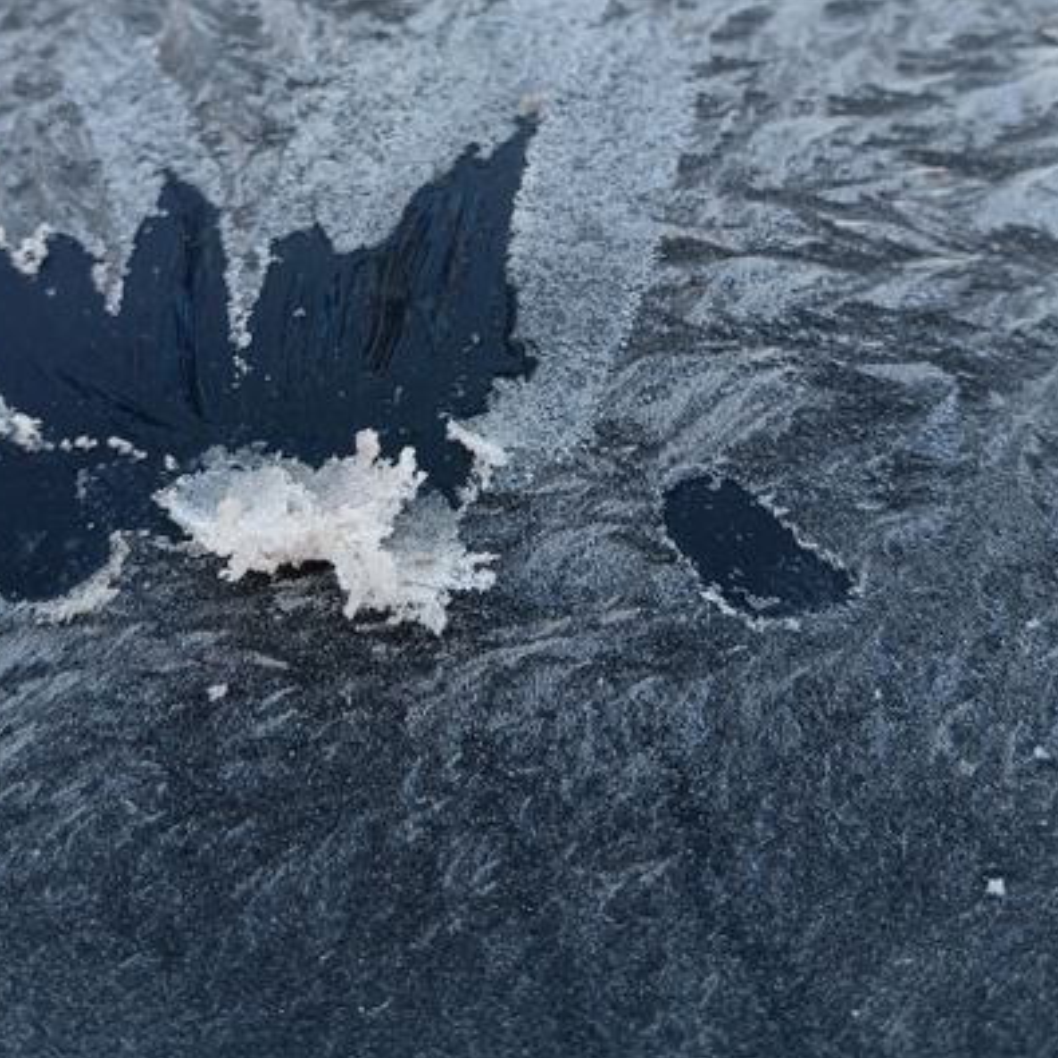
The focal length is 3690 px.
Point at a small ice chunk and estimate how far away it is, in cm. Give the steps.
Location: (333, 529)
Edge pixels: (167, 486), (488, 569)
Apparent size = √((488 - 167)² + (569 - 486)²) = 332 px
Physical size ≈ 4.0 cm
Depth = focal length × physical size / apparent size = 3690 × 4.0 / 332 = 44.5 cm
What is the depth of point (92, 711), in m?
0.43
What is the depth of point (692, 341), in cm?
46.8
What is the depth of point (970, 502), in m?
0.45
